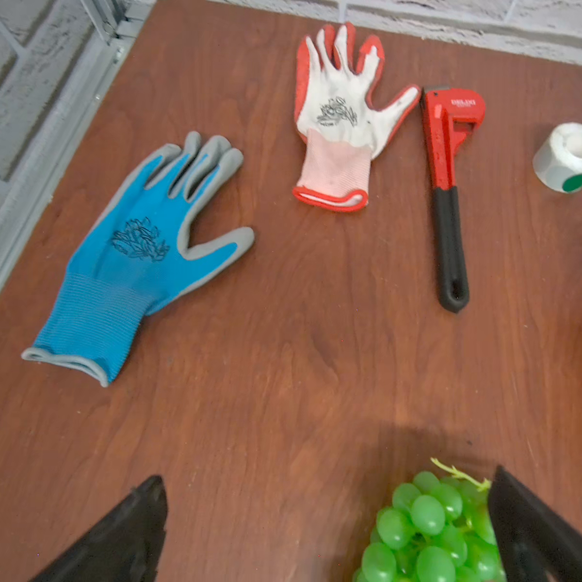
Input: If someone meant to list the white tape roll and the red-and-white glove at pixel column 340, row 120 from left to right but mistakenly went right to left, which would they name first, the red-and-white glove at pixel column 340, row 120 or the white tape roll?
A. the red-and-white glove B. the white tape roll
Output: B. the white tape roll
Input: Is the white tape roll farther from the right or left edge of the photo?
A. right B. left
Output: B. left
Input: If this shot were displayed mirrored, like a selfie preview, is the red-and-white glove at pixel column 340, row 120 on the right or left of the blue glove at pixel column 134, row 252?
A. right B. left
Output: B. left
Input: Going from the bottom of the image toward the top, which do you get to later: the blue glove at pixel column 134, row 252 or the white tape roll?
A. the white tape roll B. the blue glove
Output: A. the white tape roll
Input: If paint floods the photo upward from the bottom, does the red-and-white glove at pixel column 340, row 120 stay clear of it longer than the blue glove at pixel column 134, row 252?
A. no B. yes
Output: B. yes
Input: Relative to the blue glove at pixel column 134, row 252, is steering to the left a move toward or away from it?
A. away from B. toward
Output: B. toward
